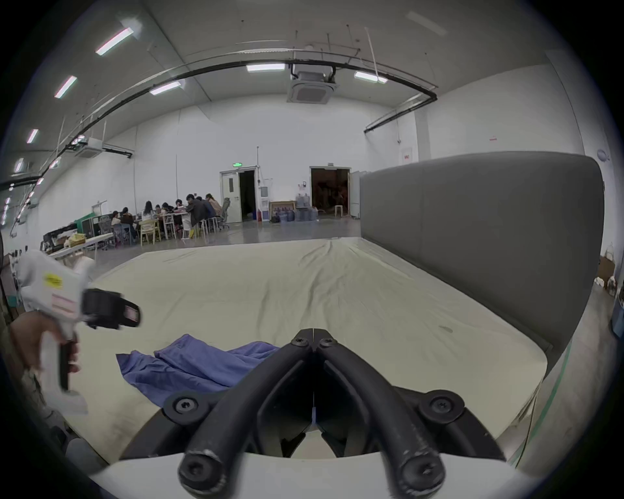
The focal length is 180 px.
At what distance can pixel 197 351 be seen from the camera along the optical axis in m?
0.314

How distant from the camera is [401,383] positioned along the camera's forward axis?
267 mm

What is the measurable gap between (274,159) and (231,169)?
1696mm

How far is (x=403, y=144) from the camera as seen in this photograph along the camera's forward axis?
22.104ft

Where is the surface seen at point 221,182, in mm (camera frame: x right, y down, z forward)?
(-3473, -2594, 6278)

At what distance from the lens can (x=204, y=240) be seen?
416.7 cm

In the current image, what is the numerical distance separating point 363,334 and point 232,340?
0.331m

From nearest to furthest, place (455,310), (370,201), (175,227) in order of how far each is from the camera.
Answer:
(455,310), (370,201), (175,227)

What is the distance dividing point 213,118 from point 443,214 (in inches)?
324.64

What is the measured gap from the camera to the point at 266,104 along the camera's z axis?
5.680 m

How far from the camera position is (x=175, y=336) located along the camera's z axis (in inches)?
15.06

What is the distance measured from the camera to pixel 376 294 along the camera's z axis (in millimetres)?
606

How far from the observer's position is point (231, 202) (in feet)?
21.541

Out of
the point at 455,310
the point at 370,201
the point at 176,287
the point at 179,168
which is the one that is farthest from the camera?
the point at 179,168

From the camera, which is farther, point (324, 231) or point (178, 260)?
point (324, 231)

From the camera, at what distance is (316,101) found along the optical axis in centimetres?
359.0

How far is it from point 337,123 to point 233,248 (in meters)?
7.499

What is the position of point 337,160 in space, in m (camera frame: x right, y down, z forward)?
(1.035, -3.590, 6.879)

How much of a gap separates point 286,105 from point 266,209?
435.2 centimetres

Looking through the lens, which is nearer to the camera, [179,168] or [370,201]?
[370,201]

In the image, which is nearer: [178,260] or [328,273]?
[328,273]

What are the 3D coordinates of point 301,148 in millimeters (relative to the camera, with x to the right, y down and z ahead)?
(-408, -3934, 6495)

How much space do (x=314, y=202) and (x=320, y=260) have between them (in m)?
6.986
